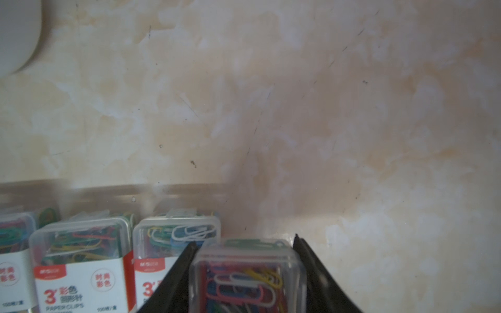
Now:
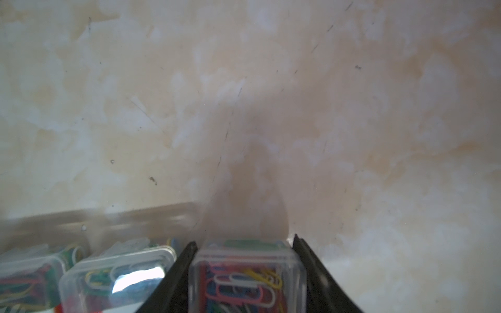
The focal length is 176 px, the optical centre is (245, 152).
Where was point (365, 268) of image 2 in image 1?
[360, 246]
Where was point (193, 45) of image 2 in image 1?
[233, 55]
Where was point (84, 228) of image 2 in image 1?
[134, 199]
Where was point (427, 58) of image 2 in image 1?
[421, 78]
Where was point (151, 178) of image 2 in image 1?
[192, 162]
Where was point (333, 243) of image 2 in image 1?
[336, 224]
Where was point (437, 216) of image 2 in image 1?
[421, 207]
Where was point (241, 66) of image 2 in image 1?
[271, 75]
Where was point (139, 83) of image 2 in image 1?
[187, 82]
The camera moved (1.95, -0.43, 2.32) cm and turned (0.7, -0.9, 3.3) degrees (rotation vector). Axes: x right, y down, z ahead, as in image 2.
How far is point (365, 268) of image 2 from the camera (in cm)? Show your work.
Same point in image 1: (360, 246)
Lens distortion: small, but non-square pixels can throw off triangulation
Estimated depth ≈ 11.1 cm
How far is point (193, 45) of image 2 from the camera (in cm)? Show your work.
Same point in image 1: (233, 55)
Lens distortion: small, but non-square pixels can throw off triangulation
Estimated depth ≈ 10.0 cm
